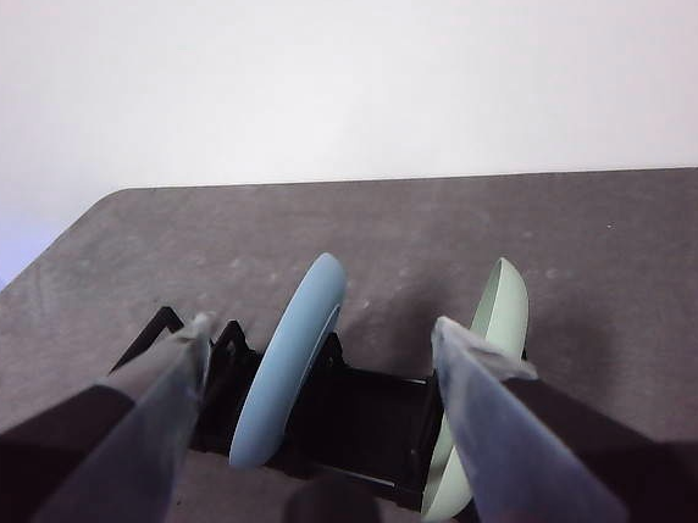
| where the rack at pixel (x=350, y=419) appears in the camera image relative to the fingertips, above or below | below |
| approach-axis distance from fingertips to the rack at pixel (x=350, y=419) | 31.2 cm |
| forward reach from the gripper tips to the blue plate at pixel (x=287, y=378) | 21.8 cm |
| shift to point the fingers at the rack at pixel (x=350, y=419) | 2.7 cm to the right, then 29.1 cm down |
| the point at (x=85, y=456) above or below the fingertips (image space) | below |
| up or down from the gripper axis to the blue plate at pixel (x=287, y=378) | down |
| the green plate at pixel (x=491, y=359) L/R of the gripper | right |
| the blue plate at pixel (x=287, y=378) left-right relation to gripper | left |
